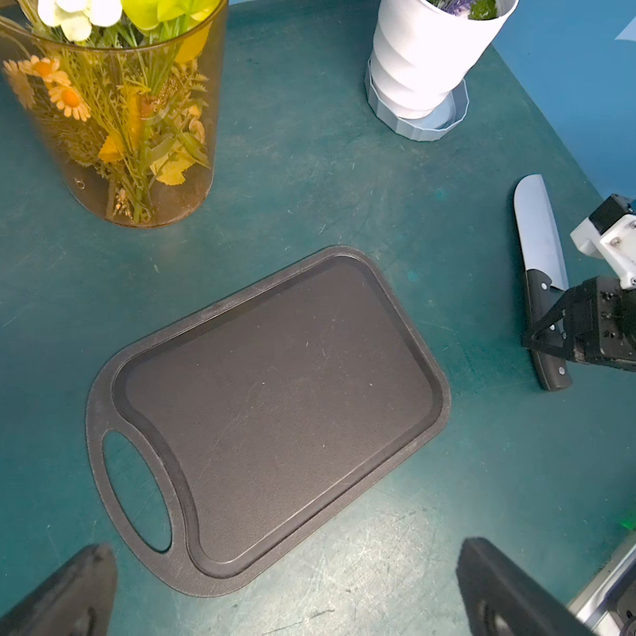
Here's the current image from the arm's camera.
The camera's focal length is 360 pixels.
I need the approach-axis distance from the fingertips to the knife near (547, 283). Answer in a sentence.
The forward offset of the knife near (547, 283) from the gripper's fingertips along the gripper's axis is 31.8 cm.
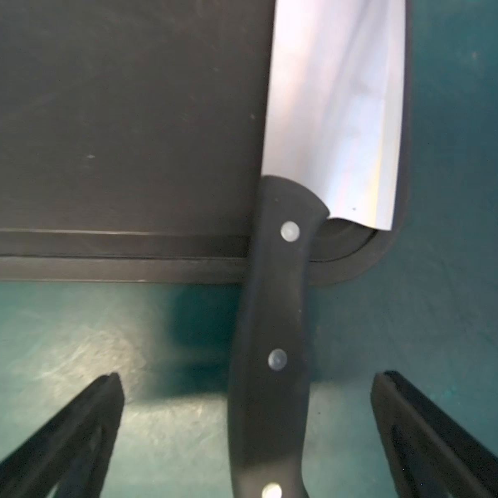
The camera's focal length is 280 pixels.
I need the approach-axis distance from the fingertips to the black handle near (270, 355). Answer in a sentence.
The forward offset of the black handle near (270, 355) from the gripper's fingertips along the gripper's axis is 1.6 cm.
